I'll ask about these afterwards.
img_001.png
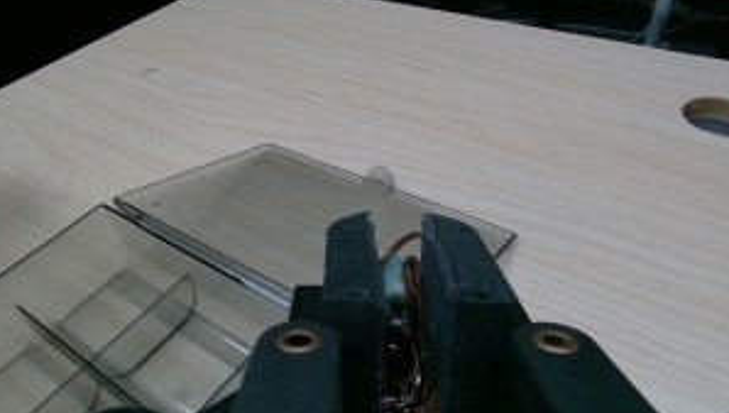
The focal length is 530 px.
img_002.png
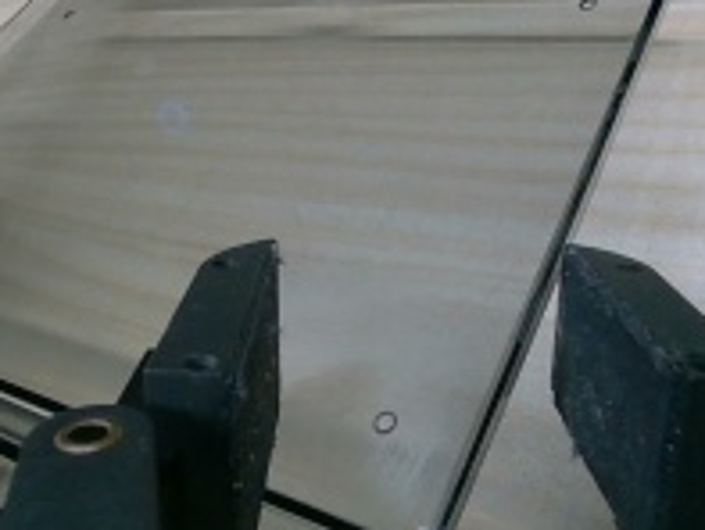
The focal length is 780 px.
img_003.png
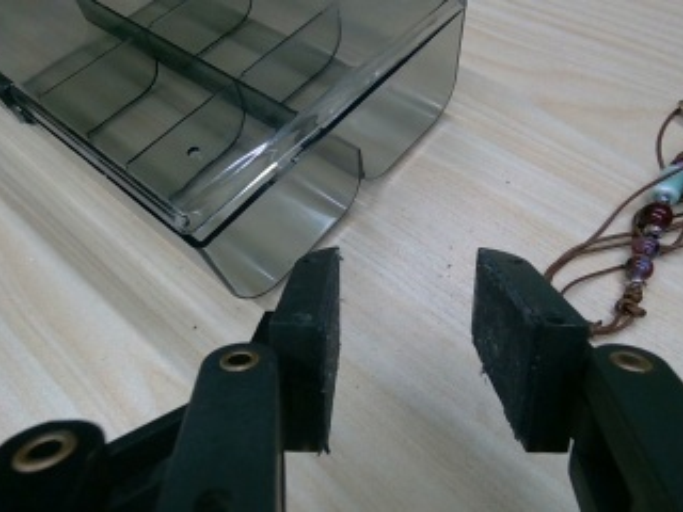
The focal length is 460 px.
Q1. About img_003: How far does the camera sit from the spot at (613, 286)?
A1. Approximately 5.7in.

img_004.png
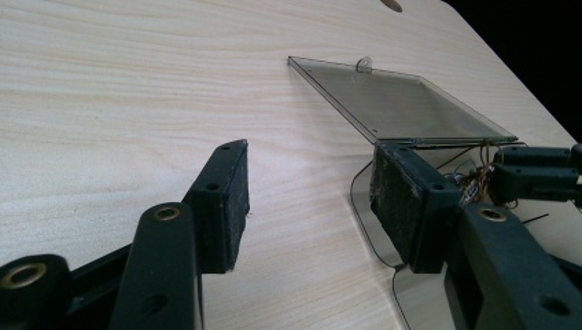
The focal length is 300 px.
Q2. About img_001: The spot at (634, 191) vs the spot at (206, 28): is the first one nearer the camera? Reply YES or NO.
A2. YES.

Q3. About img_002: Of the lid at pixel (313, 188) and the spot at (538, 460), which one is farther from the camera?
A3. The lid at pixel (313, 188).

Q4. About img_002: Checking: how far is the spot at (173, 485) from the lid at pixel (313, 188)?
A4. Approximately 4.4in.

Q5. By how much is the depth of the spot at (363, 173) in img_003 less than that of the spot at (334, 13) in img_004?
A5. 7.4in.

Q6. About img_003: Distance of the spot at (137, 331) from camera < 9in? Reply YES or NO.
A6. YES.

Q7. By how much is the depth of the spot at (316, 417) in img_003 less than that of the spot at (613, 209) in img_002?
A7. 2.7in.

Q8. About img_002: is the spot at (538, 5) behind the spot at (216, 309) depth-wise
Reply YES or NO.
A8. YES.

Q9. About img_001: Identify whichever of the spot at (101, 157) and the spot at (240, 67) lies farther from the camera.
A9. The spot at (240, 67).

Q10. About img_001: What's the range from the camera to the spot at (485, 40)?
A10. Approximately 18.6in.

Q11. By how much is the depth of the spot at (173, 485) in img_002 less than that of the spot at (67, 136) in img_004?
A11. 2.8in.

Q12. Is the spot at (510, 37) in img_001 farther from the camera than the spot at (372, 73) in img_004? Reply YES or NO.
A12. YES.

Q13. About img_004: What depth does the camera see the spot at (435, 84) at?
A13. Approximately 14.4in.

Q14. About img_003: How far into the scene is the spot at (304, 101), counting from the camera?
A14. Approximately 8.0in.

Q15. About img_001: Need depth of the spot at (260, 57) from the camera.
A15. Approximately 18.9in.

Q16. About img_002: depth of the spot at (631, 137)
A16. Approximately 5.9in.

